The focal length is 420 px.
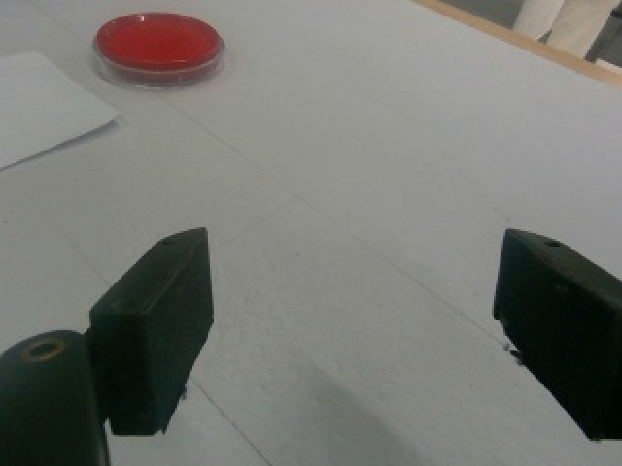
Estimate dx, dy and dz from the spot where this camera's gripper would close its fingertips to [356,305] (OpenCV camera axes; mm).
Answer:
(8, 23, 55)

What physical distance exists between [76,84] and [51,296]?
151mm

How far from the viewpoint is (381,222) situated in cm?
20.1

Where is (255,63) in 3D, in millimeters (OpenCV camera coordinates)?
(-38, -118, 293)

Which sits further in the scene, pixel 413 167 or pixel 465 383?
pixel 413 167

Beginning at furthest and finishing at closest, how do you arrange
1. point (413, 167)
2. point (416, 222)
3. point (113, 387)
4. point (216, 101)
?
1. point (216, 101)
2. point (413, 167)
3. point (416, 222)
4. point (113, 387)

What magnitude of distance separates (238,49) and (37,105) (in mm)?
137

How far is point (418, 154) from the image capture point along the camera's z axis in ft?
0.80

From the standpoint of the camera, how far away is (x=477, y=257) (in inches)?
7.61

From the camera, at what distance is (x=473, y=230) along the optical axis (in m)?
0.20

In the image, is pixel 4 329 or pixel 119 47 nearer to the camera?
pixel 4 329

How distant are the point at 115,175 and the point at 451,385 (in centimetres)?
17.3

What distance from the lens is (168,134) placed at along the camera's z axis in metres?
0.23

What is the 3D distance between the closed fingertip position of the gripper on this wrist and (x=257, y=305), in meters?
0.06

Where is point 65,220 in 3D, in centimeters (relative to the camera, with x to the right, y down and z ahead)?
(-10.4, -0.5, 18.0)

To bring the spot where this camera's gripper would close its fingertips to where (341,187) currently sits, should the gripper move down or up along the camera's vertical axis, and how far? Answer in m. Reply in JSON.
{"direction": "up", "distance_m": 0.030}

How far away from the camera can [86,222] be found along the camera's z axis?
0.590 feet

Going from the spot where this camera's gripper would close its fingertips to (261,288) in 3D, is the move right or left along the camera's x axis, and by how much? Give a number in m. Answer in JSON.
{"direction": "left", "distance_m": 0.030}

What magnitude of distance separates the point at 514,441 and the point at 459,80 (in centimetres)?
25.8

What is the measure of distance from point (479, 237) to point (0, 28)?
332 mm

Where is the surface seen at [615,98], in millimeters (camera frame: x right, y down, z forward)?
(237, -105, 323)

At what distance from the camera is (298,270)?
0.577 feet

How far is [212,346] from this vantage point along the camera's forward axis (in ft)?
0.49

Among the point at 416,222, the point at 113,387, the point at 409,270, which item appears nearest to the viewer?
the point at 113,387

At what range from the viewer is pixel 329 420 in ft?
0.45

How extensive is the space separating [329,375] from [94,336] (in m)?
0.10
